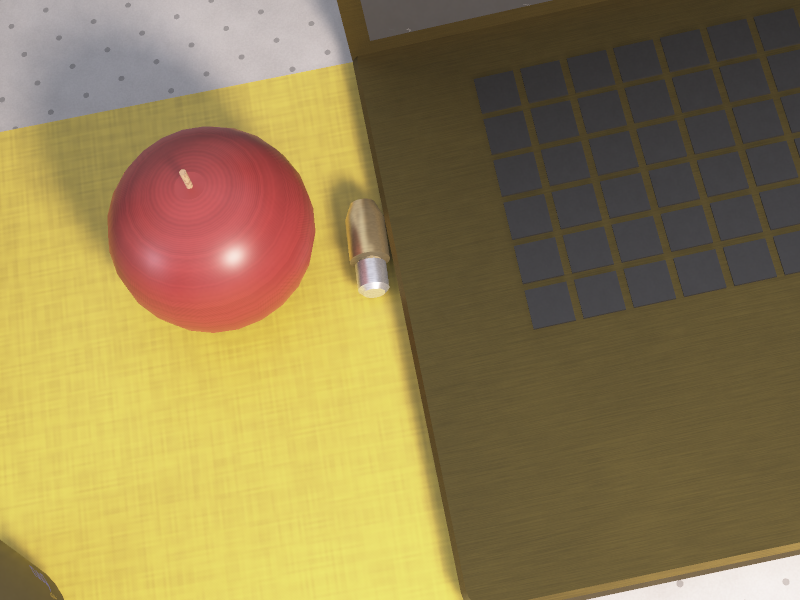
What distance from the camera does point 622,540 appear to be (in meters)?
0.555

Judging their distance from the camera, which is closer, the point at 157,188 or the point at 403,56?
the point at 157,188

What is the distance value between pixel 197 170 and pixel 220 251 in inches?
1.22

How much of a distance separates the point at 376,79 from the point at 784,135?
163mm

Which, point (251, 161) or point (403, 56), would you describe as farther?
point (403, 56)

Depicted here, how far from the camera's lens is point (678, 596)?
1.829 feet

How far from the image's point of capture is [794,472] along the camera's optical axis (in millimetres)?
558

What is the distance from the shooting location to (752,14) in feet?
2.077

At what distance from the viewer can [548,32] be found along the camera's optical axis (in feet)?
2.102

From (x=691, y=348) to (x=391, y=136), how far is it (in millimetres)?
146

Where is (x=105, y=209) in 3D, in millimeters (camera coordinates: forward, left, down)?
(646, 120, -37)

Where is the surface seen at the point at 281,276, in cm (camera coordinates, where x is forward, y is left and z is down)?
(57.6, 4.3, -0.9)

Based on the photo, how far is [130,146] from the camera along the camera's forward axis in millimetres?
656

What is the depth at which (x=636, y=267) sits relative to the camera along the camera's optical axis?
1.951 ft

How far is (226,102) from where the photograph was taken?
0.659m

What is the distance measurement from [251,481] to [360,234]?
0.338 ft

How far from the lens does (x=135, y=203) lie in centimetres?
56.8

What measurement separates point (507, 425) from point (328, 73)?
0.578ft

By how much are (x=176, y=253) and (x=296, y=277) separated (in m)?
0.049

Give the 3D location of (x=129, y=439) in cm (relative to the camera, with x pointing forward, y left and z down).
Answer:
(60.5, 10.3, 5.3)
